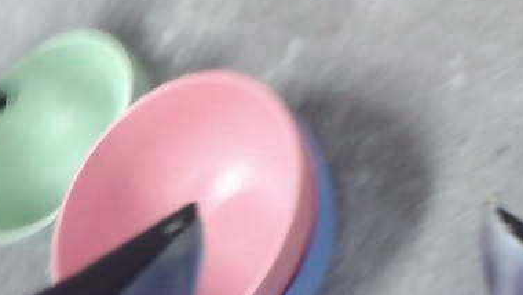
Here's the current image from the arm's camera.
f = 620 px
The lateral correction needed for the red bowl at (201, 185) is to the left.
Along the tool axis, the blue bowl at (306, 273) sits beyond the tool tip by 13.4 centimetres.
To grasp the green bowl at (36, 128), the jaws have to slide left.
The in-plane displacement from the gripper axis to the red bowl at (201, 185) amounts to 8.7 centimetres left and 11.8 centimetres down.
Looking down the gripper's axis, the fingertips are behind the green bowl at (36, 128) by 31.6 centimetres.
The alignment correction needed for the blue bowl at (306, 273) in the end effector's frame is 1.7 centimetres left and 11.5 centimetres down.
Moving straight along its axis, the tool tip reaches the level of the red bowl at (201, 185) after 22.6 centimetres.
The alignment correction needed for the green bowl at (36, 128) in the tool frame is 23.1 centimetres left and 11.9 centimetres down.
